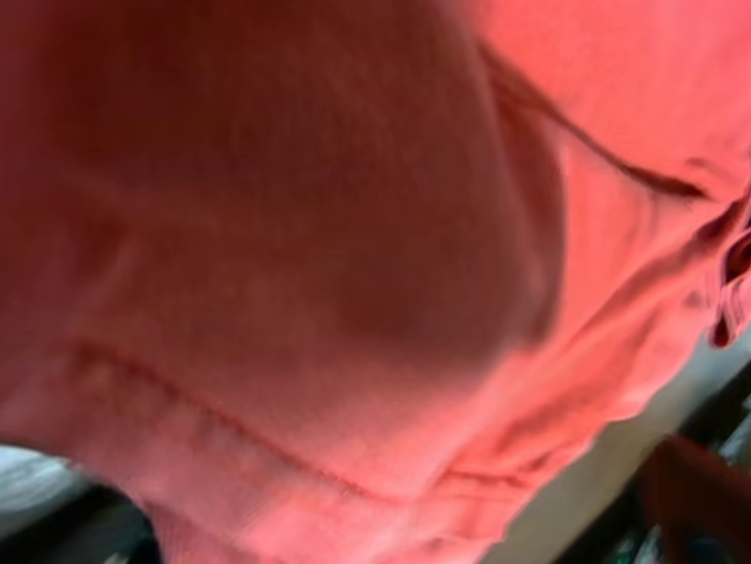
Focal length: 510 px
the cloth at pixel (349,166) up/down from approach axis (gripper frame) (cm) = up by 5.4
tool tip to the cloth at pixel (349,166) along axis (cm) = 0.7
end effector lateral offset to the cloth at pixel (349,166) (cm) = left by 1.0
